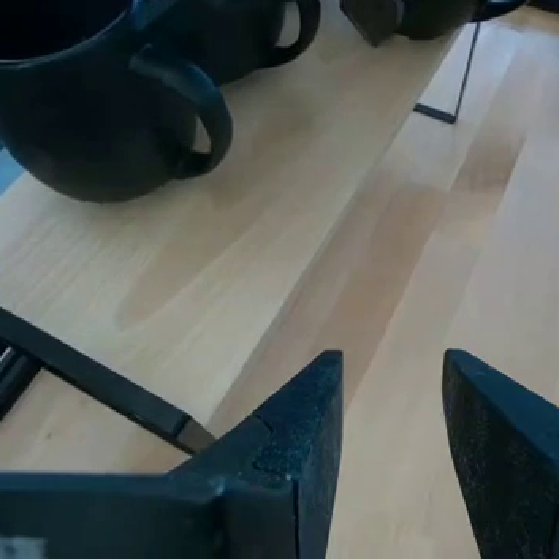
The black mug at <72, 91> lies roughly 0.193 metres from the fingertips.
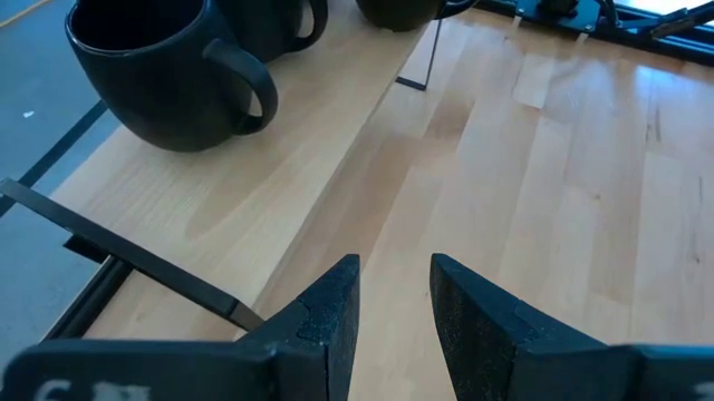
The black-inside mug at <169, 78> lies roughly 0.191 metres from the fingertips.
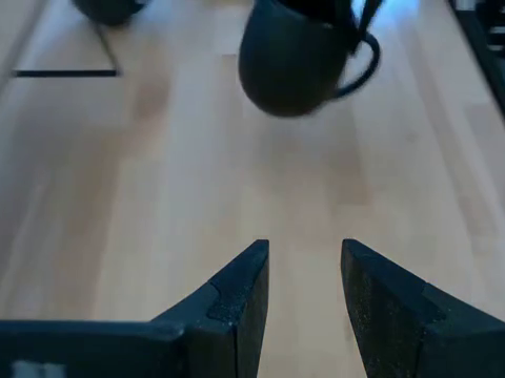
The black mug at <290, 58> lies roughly 0.212 metres from the fingertips.
